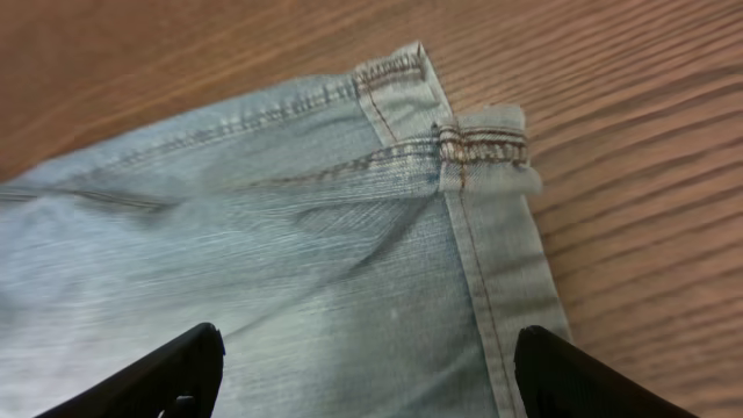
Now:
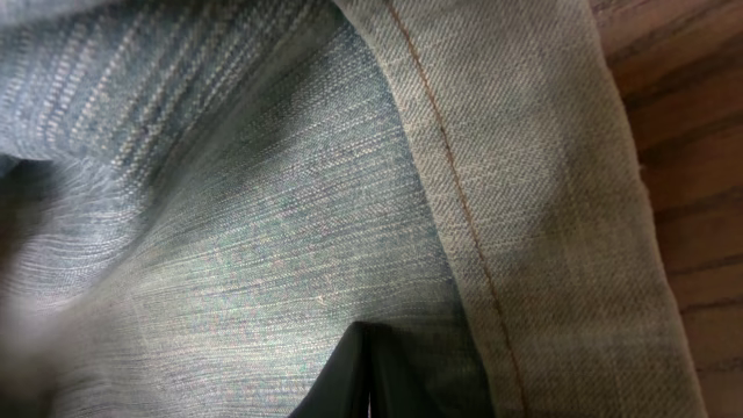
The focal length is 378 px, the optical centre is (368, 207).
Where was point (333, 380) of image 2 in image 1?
on the gripper
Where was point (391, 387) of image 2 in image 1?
on the gripper
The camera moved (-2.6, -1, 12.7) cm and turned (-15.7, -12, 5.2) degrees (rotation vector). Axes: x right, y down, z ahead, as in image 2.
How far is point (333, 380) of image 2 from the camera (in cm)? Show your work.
Match in image 1: it moves with the camera, so can't triangulate
Estimated depth ≈ 6.4 cm
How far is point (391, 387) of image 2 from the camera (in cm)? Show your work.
Match in image 1: it moves with the camera, so can't triangulate
Estimated depth ≈ 6.2 cm
